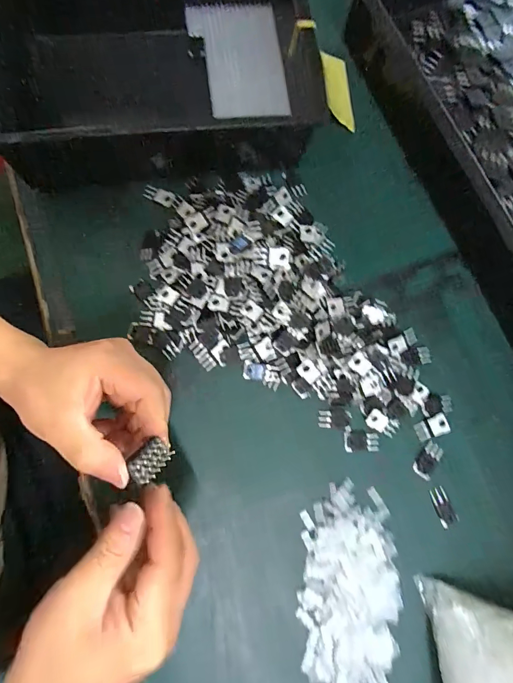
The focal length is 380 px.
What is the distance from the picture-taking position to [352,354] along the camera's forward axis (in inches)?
13.71

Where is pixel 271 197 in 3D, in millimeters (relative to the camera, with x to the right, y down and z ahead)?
(14, -146, 370)

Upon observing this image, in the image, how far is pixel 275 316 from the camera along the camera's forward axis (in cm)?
33.5

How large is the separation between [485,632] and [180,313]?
34.7 centimetres

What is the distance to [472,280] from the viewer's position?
0.40 metres

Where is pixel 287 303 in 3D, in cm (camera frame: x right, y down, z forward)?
(2.7, -3.6, 34.1)

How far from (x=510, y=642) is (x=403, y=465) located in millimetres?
134

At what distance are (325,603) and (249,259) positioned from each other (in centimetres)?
29.5

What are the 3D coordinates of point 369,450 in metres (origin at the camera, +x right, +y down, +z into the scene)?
(0.101, 0.097, 0.361)

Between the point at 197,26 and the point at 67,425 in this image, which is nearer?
the point at 67,425

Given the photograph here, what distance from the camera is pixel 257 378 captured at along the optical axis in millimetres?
353

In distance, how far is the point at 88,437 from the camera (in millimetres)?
241

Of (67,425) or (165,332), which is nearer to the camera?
(67,425)

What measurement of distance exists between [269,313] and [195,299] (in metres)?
0.07

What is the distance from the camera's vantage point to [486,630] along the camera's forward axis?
0.32 m

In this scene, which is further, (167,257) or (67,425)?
(167,257)

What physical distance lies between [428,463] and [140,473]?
0.26 metres

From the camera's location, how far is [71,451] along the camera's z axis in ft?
0.79

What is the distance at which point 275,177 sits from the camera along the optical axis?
380 millimetres

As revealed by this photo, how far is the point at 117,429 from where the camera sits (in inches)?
11.31

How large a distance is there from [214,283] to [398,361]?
190mm
